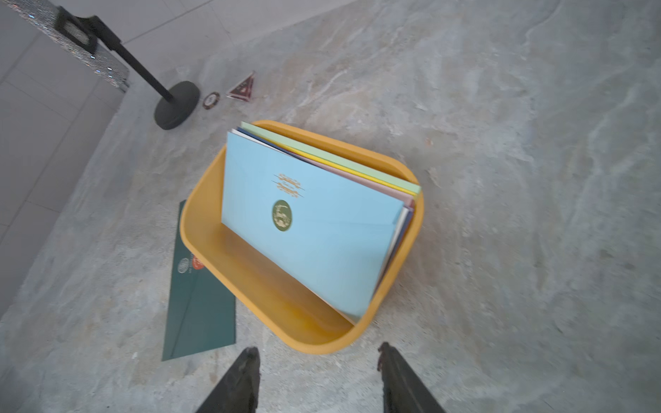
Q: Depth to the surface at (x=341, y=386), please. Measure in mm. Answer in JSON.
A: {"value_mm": 206}
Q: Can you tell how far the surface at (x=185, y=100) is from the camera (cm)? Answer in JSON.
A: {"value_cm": 50.3}
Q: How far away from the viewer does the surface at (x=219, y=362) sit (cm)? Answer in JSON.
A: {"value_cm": 25.2}
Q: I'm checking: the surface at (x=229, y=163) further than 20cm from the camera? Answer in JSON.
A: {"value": true}
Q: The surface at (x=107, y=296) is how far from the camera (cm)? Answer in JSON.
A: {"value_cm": 35.8}
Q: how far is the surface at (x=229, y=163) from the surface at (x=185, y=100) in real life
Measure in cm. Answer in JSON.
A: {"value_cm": 33.6}
